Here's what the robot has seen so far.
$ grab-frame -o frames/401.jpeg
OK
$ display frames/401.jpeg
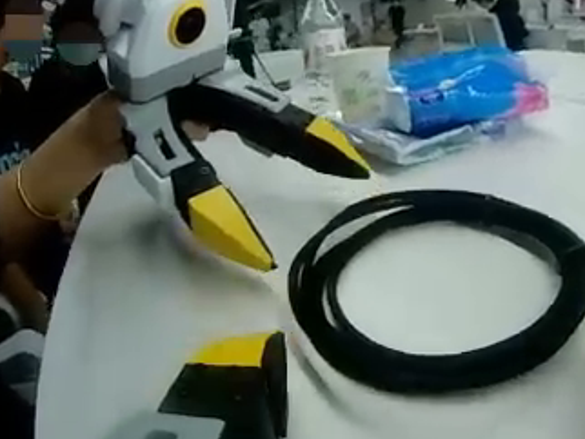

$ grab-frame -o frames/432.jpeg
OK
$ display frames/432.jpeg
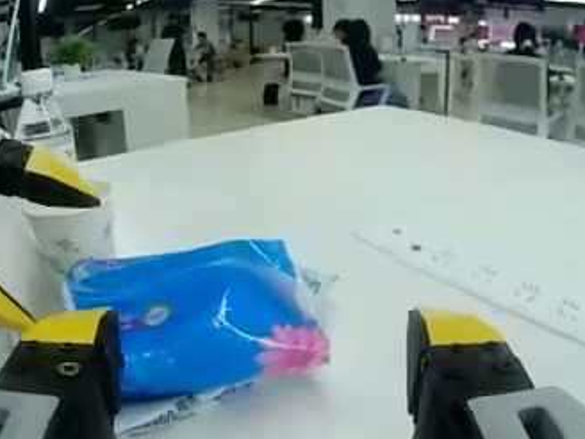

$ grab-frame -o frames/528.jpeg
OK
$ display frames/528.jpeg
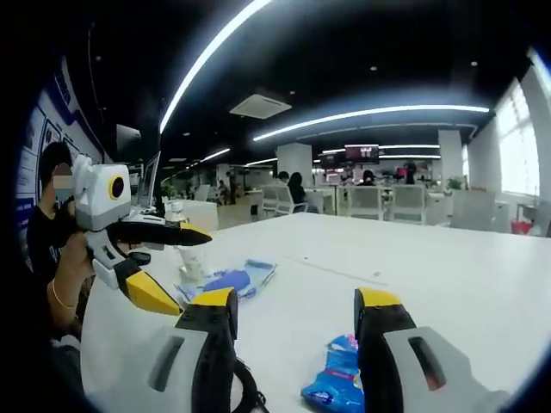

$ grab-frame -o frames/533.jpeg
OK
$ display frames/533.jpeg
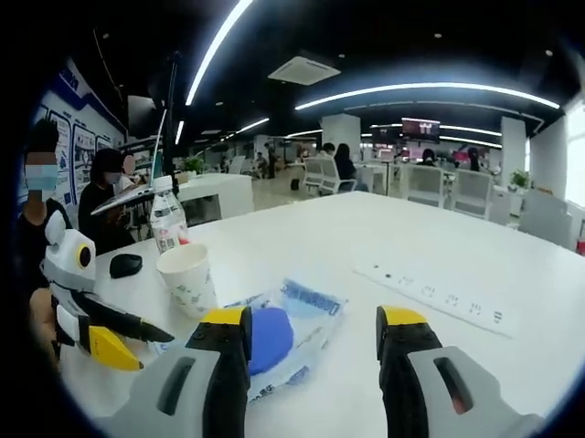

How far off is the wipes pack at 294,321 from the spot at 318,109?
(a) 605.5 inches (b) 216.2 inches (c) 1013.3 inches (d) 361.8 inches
b
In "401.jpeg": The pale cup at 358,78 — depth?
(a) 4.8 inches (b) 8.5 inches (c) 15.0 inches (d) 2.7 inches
c
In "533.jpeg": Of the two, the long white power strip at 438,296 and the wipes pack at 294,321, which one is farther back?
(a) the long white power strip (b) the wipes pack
a
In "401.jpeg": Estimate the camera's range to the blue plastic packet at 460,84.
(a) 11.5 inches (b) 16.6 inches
a
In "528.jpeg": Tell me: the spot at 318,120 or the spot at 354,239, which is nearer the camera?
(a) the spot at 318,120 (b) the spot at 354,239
b
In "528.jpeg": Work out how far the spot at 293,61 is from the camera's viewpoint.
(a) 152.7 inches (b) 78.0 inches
b
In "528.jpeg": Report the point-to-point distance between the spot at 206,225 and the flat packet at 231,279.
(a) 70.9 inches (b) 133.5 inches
a
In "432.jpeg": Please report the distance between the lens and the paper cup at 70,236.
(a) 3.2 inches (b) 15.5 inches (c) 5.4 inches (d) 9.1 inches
d
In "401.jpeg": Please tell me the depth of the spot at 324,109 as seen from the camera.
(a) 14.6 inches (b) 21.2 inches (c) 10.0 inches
b
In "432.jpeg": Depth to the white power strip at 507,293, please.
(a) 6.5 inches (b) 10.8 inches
b
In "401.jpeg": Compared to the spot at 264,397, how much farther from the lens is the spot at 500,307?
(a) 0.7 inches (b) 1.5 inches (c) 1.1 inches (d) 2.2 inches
d
